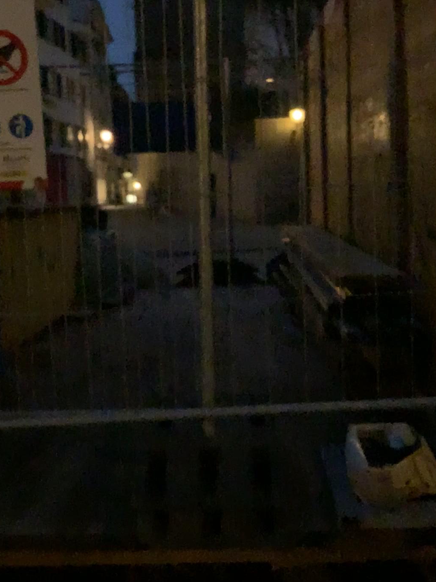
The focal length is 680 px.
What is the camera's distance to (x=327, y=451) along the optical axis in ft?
7.16

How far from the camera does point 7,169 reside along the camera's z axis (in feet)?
5.99

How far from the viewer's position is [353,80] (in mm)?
4085

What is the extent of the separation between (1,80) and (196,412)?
104cm

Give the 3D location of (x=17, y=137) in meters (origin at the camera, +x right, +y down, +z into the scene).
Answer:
(-0.54, -0.41, 1.81)

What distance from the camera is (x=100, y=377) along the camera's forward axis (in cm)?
336

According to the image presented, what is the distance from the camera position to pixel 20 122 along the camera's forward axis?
1.80m

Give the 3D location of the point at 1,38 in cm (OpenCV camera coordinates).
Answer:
(-57, -66, 175)

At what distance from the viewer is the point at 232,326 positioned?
418cm

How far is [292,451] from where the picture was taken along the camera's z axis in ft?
7.73

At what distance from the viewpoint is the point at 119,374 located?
133 inches

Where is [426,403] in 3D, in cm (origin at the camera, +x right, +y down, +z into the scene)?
(56, 30, 186)

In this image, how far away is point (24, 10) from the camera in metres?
1.75
